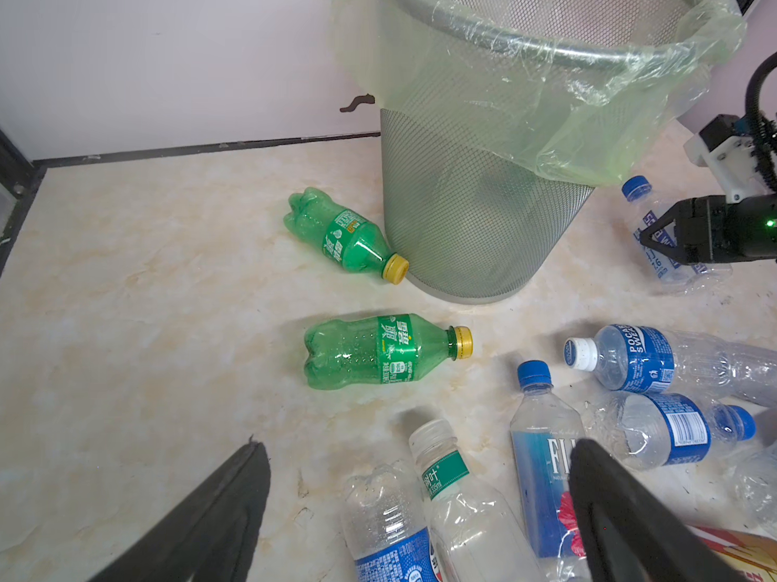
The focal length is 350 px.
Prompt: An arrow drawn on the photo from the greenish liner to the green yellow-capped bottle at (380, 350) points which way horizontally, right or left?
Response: left

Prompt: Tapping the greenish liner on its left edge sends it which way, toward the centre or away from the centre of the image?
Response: away from the centre

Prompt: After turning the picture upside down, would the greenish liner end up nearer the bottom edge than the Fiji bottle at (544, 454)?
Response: yes

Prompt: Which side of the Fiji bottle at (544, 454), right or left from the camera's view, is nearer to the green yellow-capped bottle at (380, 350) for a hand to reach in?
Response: left

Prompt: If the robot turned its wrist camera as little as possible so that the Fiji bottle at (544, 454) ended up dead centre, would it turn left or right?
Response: right

